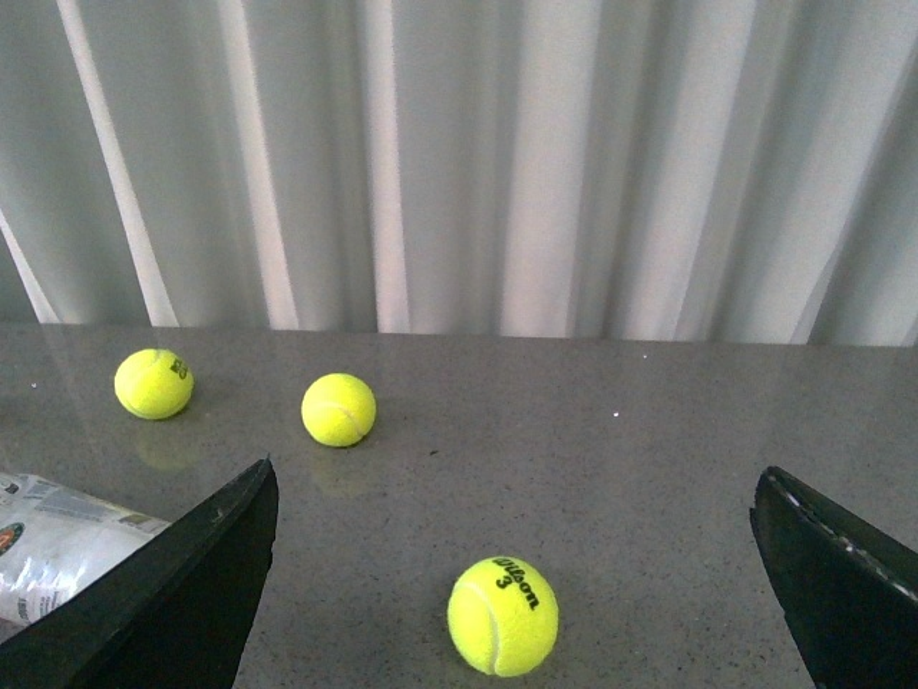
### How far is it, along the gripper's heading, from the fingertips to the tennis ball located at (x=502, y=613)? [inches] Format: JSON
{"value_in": 5.1}

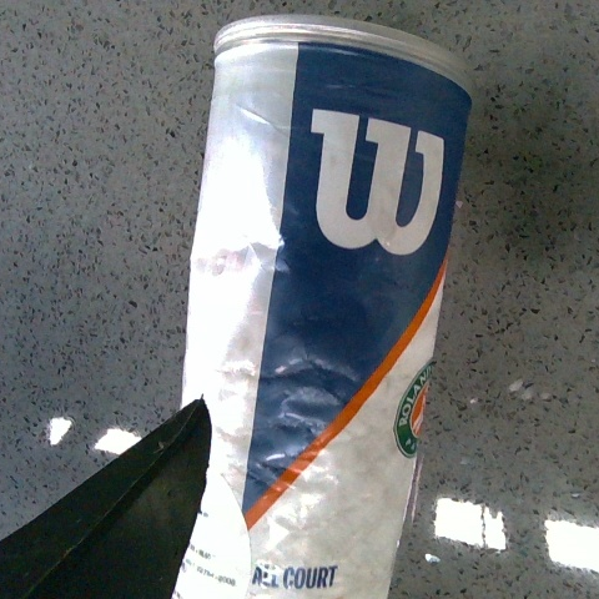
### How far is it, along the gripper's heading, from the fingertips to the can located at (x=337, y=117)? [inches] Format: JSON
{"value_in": 1.7}

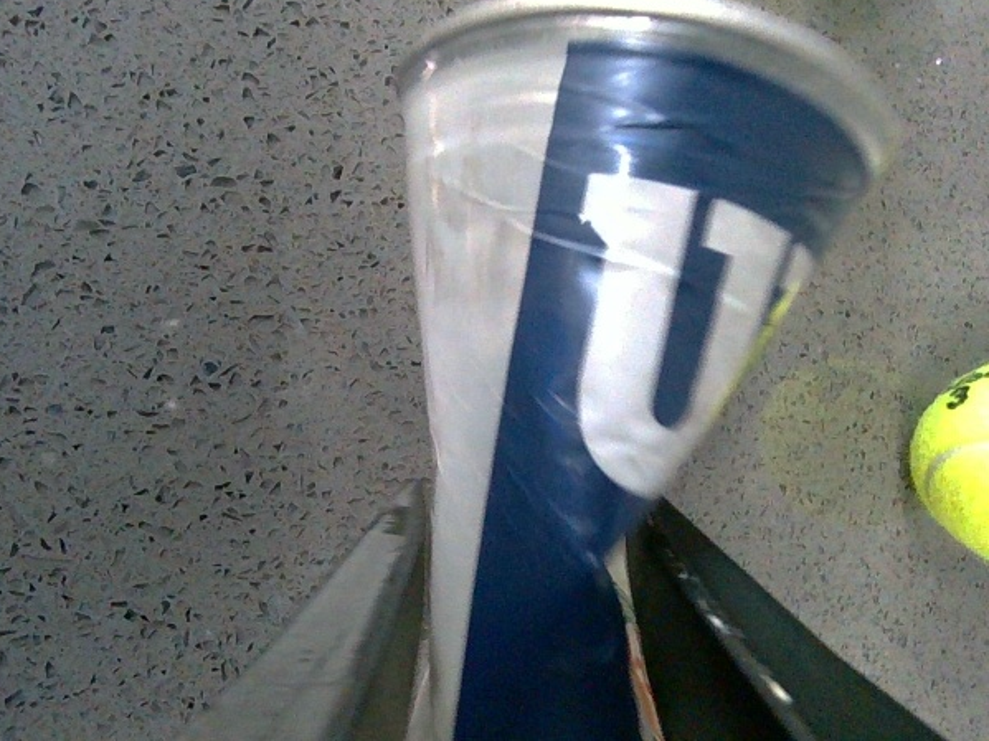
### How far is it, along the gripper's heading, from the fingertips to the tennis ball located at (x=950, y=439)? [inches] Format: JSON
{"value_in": 3.4}

